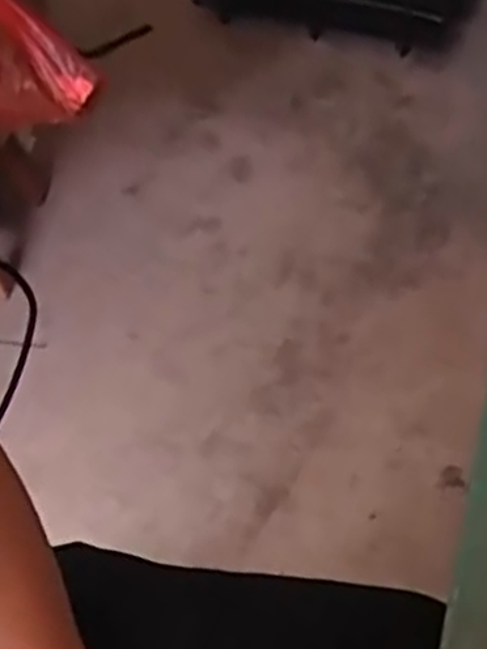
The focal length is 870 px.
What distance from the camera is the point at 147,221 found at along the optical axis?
5.829 feet

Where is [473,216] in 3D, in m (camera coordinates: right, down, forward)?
(0.451, -0.213, 1.673)

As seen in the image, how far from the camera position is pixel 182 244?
1.709 meters

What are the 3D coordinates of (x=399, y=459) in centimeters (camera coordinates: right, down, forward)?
(23.6, 20.5, 129.0)

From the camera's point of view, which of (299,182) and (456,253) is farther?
(299,182)

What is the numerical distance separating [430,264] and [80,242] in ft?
2.258

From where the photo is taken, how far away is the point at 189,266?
1.670 m

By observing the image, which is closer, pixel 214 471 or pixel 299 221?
pixel 214 471

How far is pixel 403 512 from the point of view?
1243mm

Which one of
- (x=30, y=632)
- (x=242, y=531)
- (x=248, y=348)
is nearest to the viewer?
(x=30, y=632)

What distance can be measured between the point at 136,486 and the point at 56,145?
0.883 meters

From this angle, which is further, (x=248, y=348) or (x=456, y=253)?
(x=456, y=253)

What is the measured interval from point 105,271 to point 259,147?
0.479 m

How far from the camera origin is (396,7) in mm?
2073

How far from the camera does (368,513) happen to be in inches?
49.37

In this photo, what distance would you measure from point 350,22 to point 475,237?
892 millimetres

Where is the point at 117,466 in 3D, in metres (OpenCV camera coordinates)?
(-0.187, 0.214, 1.330)

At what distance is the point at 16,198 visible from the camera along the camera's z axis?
1752mm

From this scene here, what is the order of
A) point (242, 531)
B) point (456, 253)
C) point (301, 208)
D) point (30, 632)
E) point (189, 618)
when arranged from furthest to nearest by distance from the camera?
1. point (301, 208)
2. point (456, 253)
3. point (242, 531)
4. point (189, 618)
5. point (30, 632)

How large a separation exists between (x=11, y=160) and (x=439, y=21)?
0.989 metres

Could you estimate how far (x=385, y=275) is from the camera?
164.2 cm

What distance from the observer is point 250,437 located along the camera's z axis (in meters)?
1.324

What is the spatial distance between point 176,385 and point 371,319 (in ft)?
1.203
